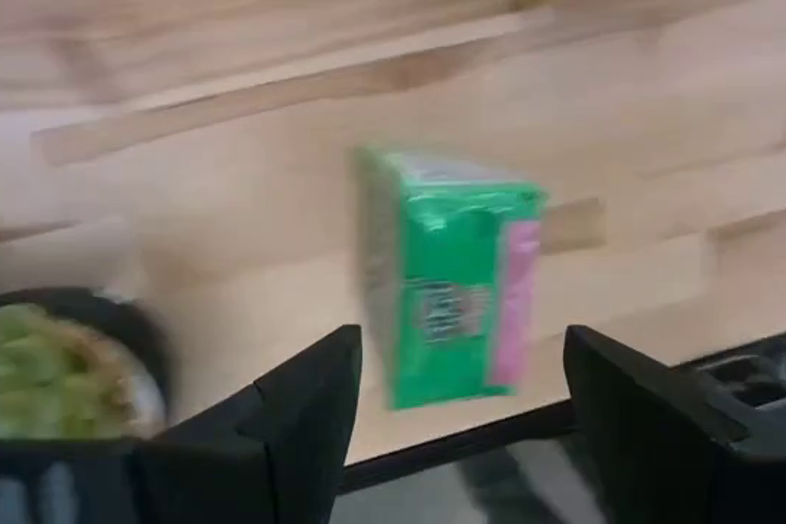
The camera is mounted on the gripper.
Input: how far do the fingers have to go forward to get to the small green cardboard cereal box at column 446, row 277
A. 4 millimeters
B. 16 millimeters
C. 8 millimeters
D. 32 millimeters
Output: D
